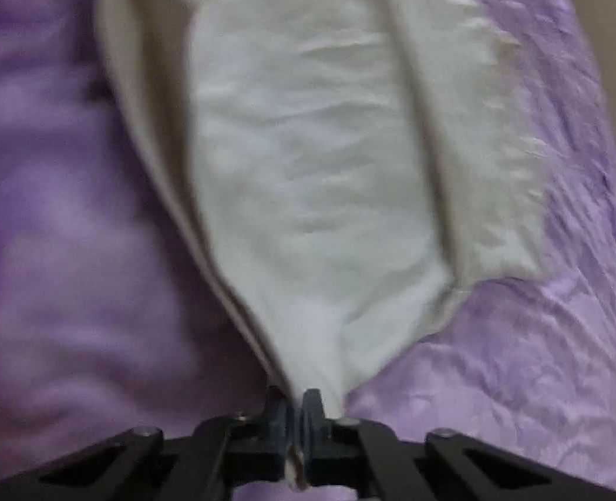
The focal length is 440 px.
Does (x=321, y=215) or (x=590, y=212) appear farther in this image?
(x=590, y=212)

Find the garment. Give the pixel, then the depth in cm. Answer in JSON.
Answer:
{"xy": [333, 165], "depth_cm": 32.8}

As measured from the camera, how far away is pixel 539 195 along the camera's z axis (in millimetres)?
562

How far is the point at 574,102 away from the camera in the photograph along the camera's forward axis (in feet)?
2.514

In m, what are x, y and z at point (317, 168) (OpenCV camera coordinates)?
(0.007, -0.059, 0.316)

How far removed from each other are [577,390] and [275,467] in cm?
67.8

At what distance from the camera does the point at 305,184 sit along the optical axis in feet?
1.000

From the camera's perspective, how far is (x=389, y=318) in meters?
0.338

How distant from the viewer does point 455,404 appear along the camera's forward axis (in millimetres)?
385

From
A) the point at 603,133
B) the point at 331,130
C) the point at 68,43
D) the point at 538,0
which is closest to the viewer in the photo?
the point at 68,43

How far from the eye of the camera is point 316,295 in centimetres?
28.4

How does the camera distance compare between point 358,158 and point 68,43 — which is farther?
point 358,158

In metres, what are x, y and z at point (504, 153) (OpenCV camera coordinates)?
(0.255, -0.132, 0.522)

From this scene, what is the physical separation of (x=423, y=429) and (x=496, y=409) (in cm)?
14.5

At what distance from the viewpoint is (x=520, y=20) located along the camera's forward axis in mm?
642

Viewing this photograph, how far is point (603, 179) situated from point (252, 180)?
96.3 cm

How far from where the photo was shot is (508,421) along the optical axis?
17.49 inches

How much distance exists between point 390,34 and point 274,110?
0.638ft
